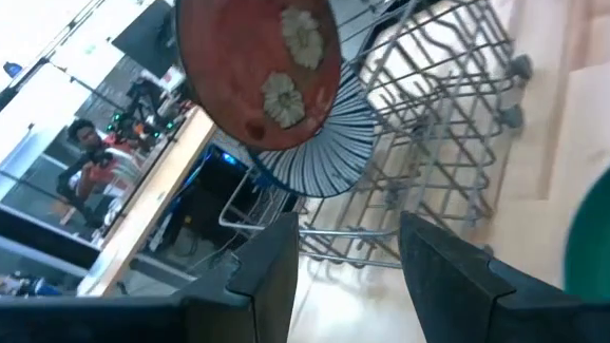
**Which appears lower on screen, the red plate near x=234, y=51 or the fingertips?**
The fingertips.

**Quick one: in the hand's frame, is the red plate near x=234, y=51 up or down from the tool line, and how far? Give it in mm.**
Up by 49 mm.

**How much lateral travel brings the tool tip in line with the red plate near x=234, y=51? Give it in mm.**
Left by 89 mm.

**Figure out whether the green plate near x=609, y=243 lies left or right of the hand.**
Right.

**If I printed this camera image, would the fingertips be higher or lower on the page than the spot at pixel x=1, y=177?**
Lower.

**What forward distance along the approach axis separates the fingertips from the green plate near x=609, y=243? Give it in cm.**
Approx. 10.9 cm.

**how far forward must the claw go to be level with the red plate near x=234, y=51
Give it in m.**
Approx. 0.238 m.

